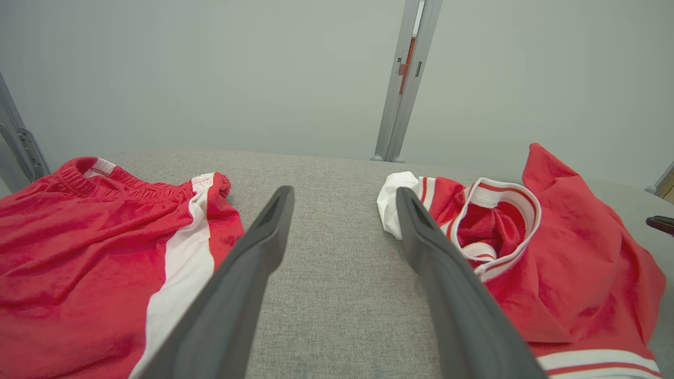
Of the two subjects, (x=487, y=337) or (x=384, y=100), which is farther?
(x=384, y=100)

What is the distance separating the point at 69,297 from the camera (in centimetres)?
16.0

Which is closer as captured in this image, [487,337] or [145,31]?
[487,337]

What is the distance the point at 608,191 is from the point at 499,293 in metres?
0.47

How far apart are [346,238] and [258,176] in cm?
15.2

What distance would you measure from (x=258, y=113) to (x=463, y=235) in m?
0.59

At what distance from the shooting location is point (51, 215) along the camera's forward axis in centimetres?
19.0

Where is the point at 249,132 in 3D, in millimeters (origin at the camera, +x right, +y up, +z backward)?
(-233, 133, -686)

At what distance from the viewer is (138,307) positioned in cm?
14.9

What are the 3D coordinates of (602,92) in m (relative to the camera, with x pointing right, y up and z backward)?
(0.721, 0.246, -0.662)

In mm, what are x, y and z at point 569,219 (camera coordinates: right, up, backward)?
(203, -32, -218)

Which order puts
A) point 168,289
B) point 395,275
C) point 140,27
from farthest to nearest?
point 140,27, point 395,275, point 168,289

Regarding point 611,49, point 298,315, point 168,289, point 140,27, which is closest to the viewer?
point 168,289

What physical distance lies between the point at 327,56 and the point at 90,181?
0.51 m

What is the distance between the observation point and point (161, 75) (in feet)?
1.97

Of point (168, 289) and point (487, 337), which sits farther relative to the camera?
point (168, 289)

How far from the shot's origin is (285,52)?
23.11 inches

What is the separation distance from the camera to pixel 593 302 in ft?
0.60

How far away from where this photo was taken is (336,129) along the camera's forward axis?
2.269 feet

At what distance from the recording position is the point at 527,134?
0.72m

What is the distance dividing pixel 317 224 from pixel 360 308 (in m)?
0.10

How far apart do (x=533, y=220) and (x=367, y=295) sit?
142 millimetres

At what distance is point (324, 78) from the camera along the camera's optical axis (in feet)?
2.04
